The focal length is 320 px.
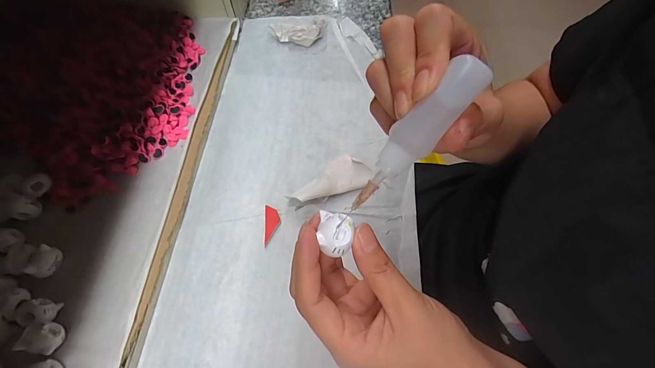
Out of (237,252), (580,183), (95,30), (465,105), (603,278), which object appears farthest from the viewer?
(95,30)

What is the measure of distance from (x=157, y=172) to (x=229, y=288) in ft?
0.46

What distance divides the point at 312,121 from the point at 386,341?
264mm

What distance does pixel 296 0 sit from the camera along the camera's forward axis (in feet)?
1.63

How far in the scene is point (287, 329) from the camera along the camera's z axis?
0.27 m

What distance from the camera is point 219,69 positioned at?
39.3 cm

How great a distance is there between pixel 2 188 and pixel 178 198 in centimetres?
16.5

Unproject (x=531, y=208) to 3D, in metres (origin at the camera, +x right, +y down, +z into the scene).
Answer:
(0.157, 0.019, 0.248)

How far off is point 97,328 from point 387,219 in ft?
0.86

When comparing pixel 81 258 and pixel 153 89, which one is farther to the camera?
pixel 153 89

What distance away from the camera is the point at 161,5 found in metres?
0.45

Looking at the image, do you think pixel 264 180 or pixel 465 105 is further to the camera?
pixel 264 180

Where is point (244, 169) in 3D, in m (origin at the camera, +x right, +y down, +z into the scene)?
(-0.088, -0.016, 0.341)

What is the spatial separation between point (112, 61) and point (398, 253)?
0.38 metres

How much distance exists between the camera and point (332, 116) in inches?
14.94

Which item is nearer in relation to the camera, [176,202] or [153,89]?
[176,202]

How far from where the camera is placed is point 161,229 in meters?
0.29

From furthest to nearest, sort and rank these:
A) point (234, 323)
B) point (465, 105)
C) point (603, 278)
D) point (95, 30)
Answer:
point (95, 30)
point (234, 323)
point (603, 278)
point (465, 105)

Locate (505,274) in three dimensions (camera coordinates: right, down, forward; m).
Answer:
(0.139, 0.071, 0.252)

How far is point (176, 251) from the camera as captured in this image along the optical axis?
0.30m

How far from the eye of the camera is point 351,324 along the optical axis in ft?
0.56

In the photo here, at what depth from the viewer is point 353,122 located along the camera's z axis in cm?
37.6

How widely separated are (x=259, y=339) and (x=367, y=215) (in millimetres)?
146
